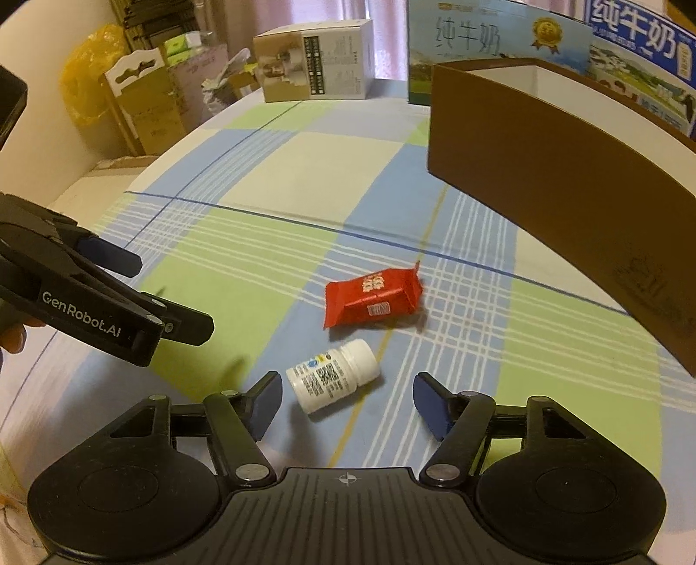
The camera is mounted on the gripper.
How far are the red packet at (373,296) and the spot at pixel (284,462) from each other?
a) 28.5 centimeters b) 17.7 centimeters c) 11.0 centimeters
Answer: c) 11.0 centimeters
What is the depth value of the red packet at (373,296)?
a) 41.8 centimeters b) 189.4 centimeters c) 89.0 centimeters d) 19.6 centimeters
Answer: d) 19.6 centimeters
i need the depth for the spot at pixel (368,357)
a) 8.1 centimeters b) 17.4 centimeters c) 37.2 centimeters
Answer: b) 17.4 centimeters
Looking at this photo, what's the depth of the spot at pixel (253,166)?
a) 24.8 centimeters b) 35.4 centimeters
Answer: b) 35.4 centimeters
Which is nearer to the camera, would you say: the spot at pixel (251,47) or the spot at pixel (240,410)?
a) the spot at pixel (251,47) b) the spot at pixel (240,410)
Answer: b) the spot at pixel (240,410)
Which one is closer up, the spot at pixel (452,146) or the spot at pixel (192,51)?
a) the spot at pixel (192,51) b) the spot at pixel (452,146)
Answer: b) the spot at pixel (452,146)
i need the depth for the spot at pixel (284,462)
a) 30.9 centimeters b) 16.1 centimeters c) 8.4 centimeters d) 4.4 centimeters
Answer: b) 16.1 centimeters
